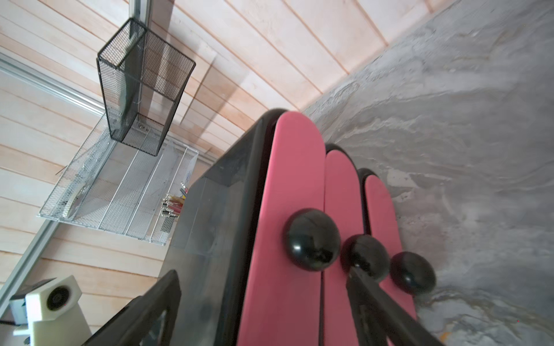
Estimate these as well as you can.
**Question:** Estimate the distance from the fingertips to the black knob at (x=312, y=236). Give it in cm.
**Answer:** ~3.1 cm

